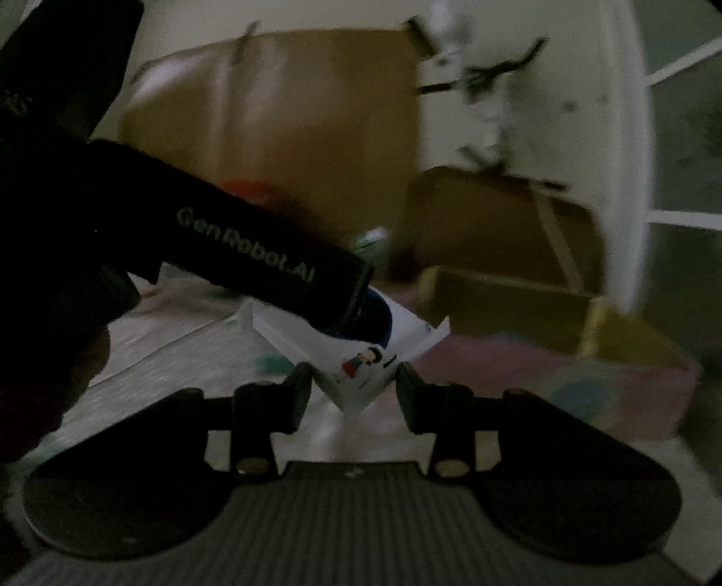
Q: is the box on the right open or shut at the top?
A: open at the top
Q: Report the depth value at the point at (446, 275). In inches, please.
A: 19.1 inches
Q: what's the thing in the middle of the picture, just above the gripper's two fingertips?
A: it's a white piece of paper or packaging with a little cartoon figure printed on it.
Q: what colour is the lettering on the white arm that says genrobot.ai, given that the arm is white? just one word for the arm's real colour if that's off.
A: black
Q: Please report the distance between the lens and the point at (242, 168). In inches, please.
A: 24.0 inches
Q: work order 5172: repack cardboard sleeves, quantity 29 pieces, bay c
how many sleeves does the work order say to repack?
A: the work order says to repack 29 pieces.
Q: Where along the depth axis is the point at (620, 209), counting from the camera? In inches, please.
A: 17.7 inches
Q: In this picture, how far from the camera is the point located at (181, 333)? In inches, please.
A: 12.3 inches
